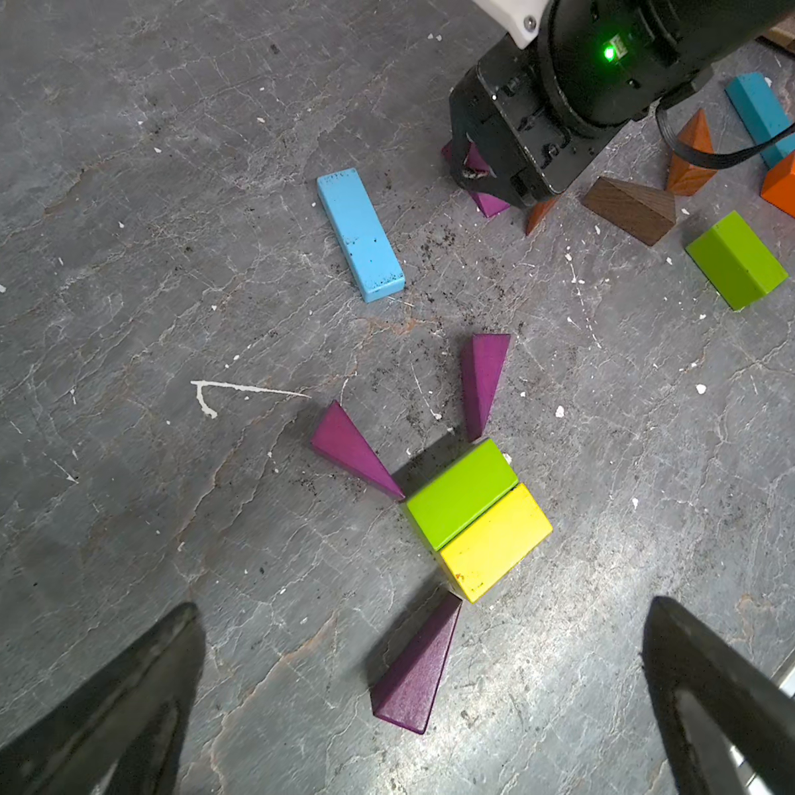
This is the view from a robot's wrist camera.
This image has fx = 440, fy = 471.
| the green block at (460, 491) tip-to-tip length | 0.060 m |
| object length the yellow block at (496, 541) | 0.060 m |
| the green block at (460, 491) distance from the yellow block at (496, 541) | 0.031 m |
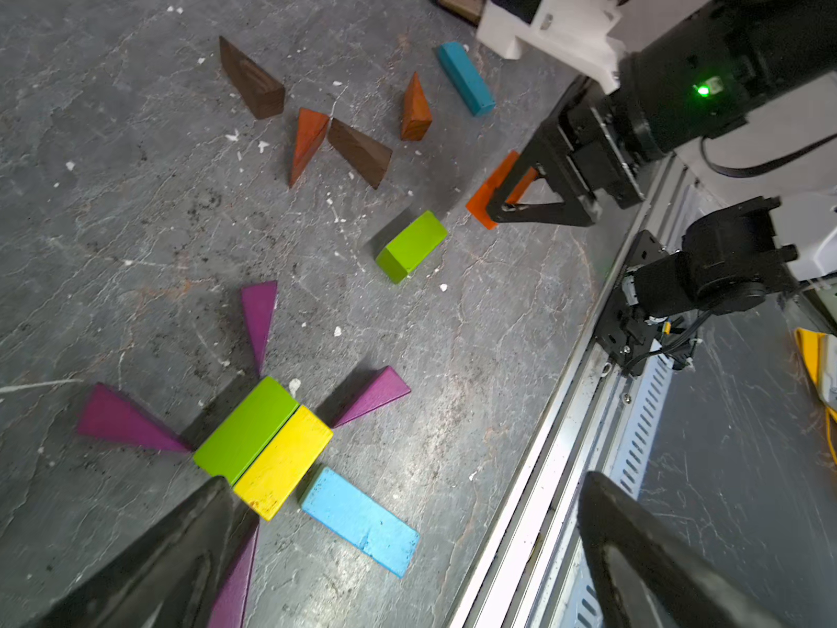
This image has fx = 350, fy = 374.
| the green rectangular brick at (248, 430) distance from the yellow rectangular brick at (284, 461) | 0.029 m |
